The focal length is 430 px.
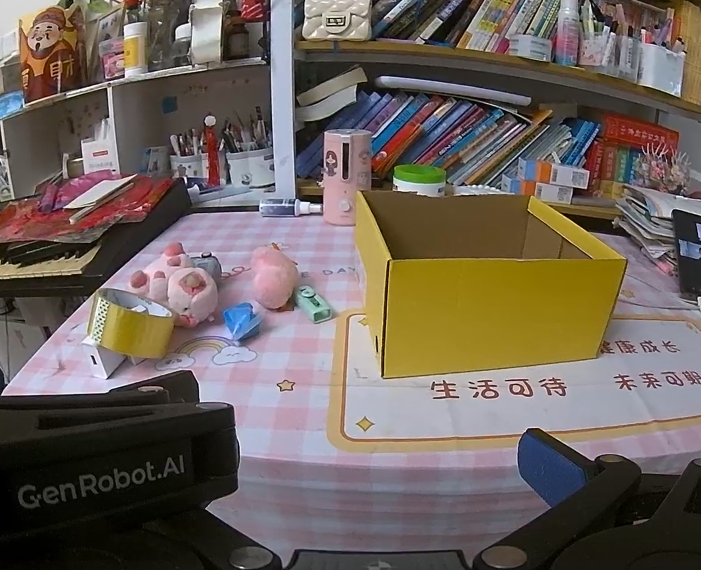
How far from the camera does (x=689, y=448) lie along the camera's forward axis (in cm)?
28.6

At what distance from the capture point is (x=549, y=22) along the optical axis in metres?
0.70

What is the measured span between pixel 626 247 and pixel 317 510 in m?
0.74

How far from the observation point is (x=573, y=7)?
2.138 feet

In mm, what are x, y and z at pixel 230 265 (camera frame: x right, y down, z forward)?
(-173, -30, 613)

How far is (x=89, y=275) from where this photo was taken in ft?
1.94

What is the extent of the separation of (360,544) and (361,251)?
317 millimetres

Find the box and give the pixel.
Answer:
(491, 287)

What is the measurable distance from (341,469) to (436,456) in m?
0.07

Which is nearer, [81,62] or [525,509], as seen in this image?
[525,509]

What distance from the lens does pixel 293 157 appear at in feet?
2.62

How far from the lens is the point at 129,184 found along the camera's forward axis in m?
0.79

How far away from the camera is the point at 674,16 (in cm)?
62.1

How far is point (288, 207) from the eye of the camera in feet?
2.60

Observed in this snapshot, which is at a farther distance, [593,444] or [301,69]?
[301,69]

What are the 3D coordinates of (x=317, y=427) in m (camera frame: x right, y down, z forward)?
(-0.027, 0.114, 0.337)

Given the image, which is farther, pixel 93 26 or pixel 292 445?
pixel 93 26

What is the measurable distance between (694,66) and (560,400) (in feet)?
2.84
